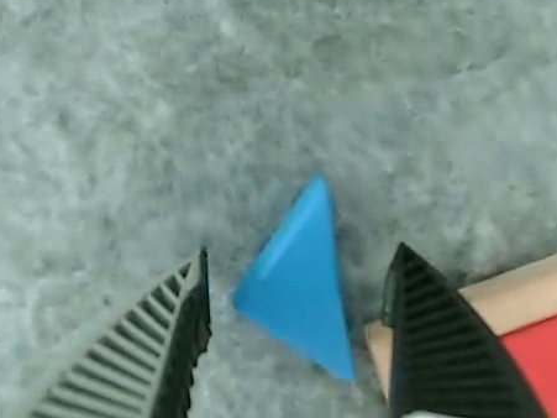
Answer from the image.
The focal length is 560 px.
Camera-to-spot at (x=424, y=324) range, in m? About 0.099 m
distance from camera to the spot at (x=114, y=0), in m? About 0.114 m
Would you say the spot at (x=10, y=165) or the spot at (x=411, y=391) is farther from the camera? The spot at (x=10, y=165)
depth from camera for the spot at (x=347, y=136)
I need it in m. About 0.123 m
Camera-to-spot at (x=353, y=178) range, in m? About 0.124 m
